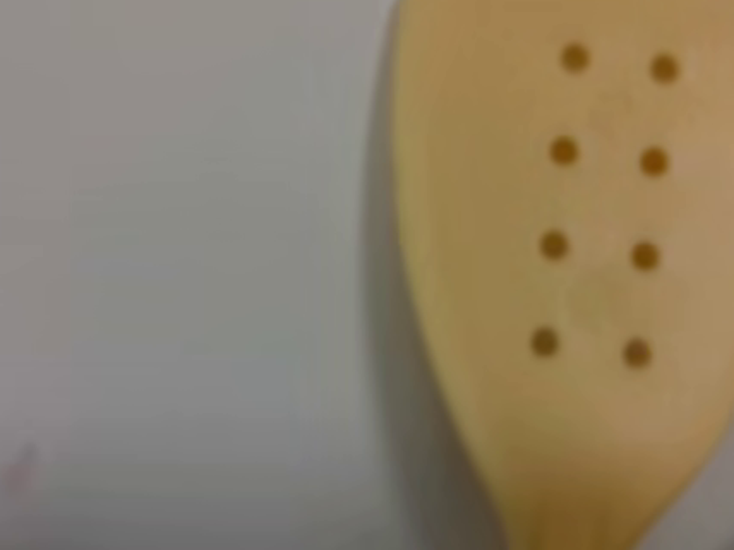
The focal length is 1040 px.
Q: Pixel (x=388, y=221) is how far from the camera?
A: Looks like 13.2 centimeters.
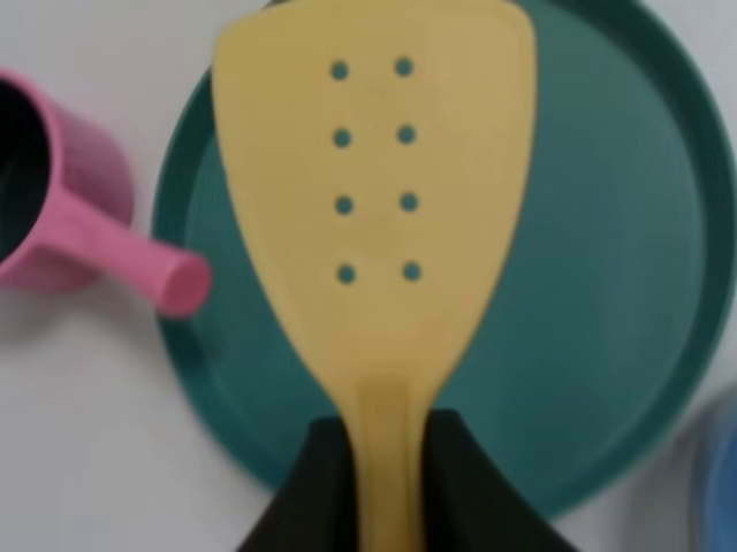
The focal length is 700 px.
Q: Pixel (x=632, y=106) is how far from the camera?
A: Looks like 28.8 centimeters.
